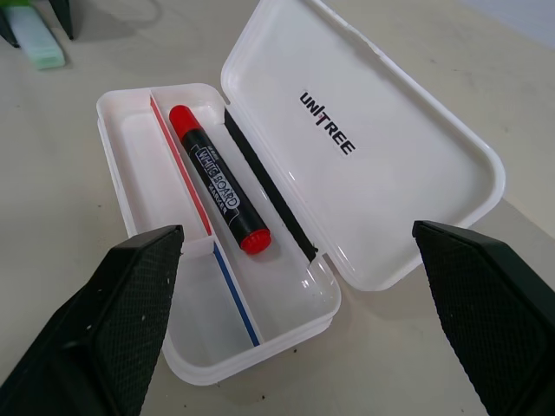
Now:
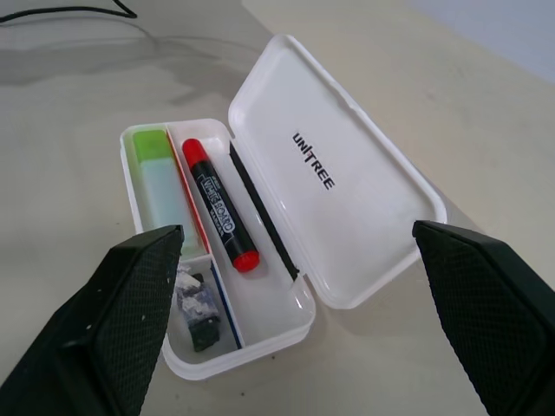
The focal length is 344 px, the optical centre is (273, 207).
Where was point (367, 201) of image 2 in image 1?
[396, 165]
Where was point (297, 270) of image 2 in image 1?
[316, 249]
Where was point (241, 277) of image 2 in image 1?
[250, 260]
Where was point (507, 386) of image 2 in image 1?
on the gripper
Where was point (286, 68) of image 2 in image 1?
[288, 17]
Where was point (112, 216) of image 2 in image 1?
[93, 197]
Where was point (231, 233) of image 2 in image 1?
[235, 209]
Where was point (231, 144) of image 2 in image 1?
[226, 111]
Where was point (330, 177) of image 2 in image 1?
[349, 140]
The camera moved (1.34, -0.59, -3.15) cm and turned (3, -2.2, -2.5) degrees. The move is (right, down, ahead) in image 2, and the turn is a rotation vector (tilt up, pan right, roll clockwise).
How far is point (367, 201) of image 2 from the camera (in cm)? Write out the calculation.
In image 1: (396, 165)
Lens distortion: small
With the camera's turn undone = (396, 165) rotated by (-3, 2.2, 2.5) degrees = (412, 188)
Disparity in x = 412 − 367 = 45 px
Pixels from centre = 412 − 273 = 139 px
Depth = (focal length × move right − pixels from centre × move ahead) ÷ disparity = (344 × 1.34 − 139 × (-3.15)) ÷ 45 = (460.96 − (-437.85)) ÷ 45 = 898.81 ÷ 45 = 20.0 cm
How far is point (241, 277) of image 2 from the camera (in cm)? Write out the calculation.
In image 1: (250, 260)
Lens distortion: small
With the camera's turn undone = (250, 260) rotated by (-3, 2.2, 2.5) degrees = (260, 278)
Disparity in x = 260 − 241 = 19 px
Pixels from centre = 260 − 273 = -13 px
Depth = (focal length × move right − pixels from centre × move ahead) ÷ disparity = (344 × 1.34 − (-13) × (-3.15)) ÷ 19 = (460.96 − 40.95) ÷ 19 = 420.01 ÷ 19 = 22.1 cm
